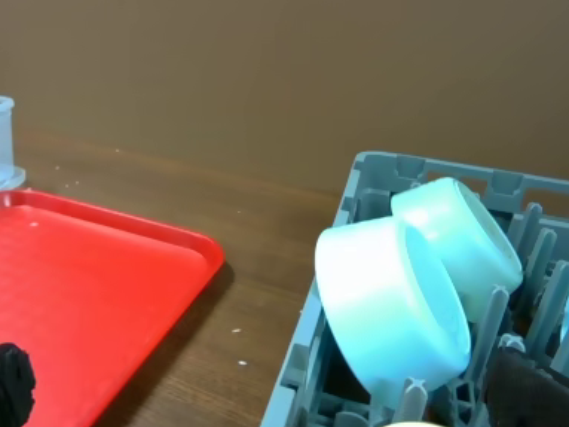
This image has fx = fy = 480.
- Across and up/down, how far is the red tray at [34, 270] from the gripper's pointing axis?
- Shift 0.206 m to the left and 0.177 m down.
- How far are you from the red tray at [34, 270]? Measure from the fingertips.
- 0.403 m from the fingertips.
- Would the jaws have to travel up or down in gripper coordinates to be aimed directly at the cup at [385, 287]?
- In the tool frame, the vertical direction toward the cup at [385, 287] is down.
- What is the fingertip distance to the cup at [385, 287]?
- Something like 0.178 m.
